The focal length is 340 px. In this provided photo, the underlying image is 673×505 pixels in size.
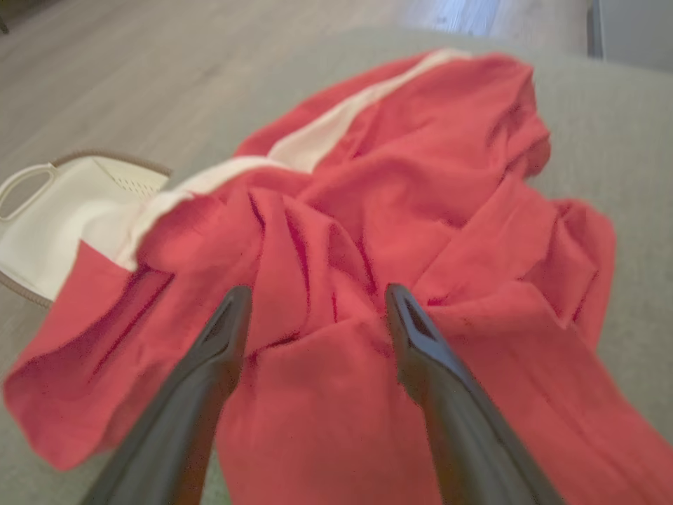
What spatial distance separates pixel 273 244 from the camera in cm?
11.4

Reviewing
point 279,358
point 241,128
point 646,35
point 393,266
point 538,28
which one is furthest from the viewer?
point 538,28

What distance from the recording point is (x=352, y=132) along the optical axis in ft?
0.55

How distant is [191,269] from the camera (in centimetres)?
11.5

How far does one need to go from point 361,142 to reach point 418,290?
0.259ft

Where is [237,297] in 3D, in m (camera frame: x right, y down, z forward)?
(-0.027, 0.012, 0.091)

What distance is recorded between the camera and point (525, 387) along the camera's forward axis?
0.11m

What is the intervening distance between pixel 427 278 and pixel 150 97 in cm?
97.4

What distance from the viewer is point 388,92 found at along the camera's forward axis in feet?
0.57

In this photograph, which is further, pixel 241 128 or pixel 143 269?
pixel 241 128

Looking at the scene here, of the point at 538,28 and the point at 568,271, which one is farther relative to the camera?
the point at 538,28

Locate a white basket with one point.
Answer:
(58, 217)

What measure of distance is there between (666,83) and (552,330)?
0.800ft

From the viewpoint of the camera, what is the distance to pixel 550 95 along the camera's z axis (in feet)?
0.71

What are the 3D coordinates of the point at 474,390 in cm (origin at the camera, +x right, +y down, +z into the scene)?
(2.8, 2.8, 6.9)

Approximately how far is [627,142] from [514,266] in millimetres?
144

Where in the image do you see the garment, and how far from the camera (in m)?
(373, 231), 0.133 m

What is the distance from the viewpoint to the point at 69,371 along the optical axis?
11.7cm

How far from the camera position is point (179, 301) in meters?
0.11
